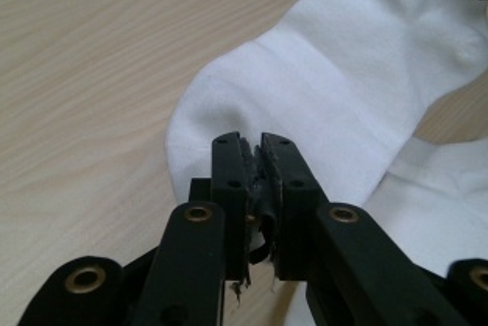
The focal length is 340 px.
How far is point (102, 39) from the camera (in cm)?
24.0
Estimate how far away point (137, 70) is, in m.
0.225
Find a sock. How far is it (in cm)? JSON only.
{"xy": [381, 42], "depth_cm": 14.8}
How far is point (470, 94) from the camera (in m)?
0.230
